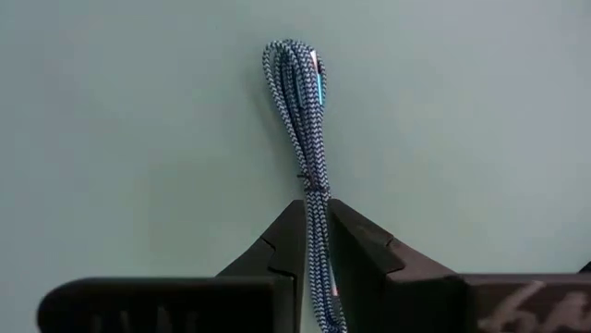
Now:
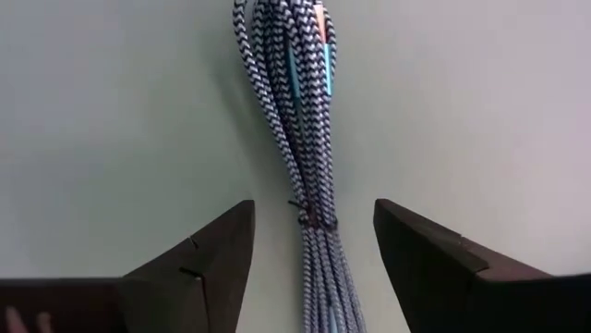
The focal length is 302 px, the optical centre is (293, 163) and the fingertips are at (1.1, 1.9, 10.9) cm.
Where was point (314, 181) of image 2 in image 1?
[312, 158]
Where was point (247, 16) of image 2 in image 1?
[270, 59]
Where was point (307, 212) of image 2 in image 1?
[309, 180]
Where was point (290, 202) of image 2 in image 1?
[298, 176]
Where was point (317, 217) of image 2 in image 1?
[315, 183]
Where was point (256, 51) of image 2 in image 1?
[276, 79]
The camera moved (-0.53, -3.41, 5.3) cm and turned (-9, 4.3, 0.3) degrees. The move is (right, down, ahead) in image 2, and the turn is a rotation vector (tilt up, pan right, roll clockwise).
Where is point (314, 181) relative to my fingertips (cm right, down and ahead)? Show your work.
Match in image 1: (312, 158)
Lens distortion: small
Corrected for the turn = (312, 158) rotated by (9, -4.3, -0.3) degrees = (289, 110)
Parallax in y = 110 − 181 = -71 px
Pixels from centre = 110 − 163 = -53 px
Depth = (focal length × move down − pixels from centre × move ahead) ÷ parallax = (302 × (-3.41) − (-53) × 5.3) ÷ (-71) = (-1029.82 − (-280.9)) ÷ (-71) = -748.92 ÷ (-71) = 10.5 cm
Right of the camera = (x − centre x) × depth ÷ focal length = (314 − 293) × 10.5 ÷ 302 = 0.7 cm
Down from the camera = (y − centre y) × depth ÷ focal length = (181 − 163) × 10.5 ÷ 302 = 0.6 cm
Offset = (right, down, depth) − fingertips = (0.7, 0.6, 10.5) − (1.1, 1.9, 10.9) = (-0.4, -1.3, -0.4) cm
Between the fingers? maybe
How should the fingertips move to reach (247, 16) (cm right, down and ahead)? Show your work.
Match in image 1: (270, 59)
Lens distortion: small, but there's too little parallax to triangulate reliably
Depth by eye ≈ 9.5 cm
Right of the camera = (x − centre x) × depth ÷ focal length = (247 − 293) × 9.5 ÷ 302 = -1.4 cm
Down from the camera = (y − centre y) × depth ÷ focal length = (16 − 163) × 9.5 ÷ 302 = -4.6 cm
Offset = (right, down, depth) − fingertips = (-1.4, -4.6, 9.5) − (1.1, 1.9, 10.9) = (-2.5, -6.5, -1.4) cm
Between the fingers? no
